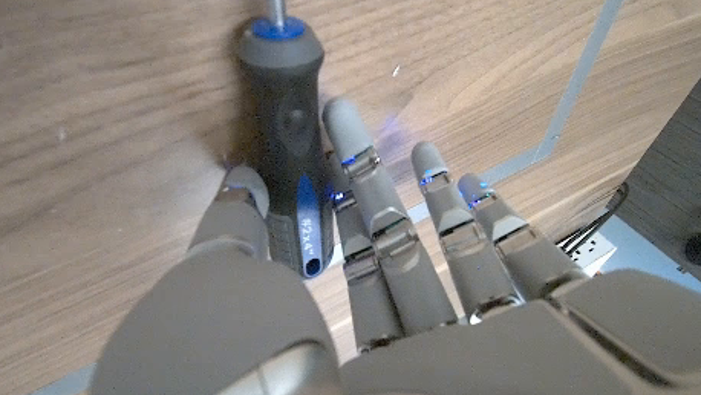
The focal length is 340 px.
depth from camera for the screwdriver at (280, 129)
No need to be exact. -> 0.11 metres or so.
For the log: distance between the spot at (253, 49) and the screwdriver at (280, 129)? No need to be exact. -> That's roughly 0.02 metres.
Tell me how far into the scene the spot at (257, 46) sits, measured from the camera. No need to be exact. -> 0.10 metres.
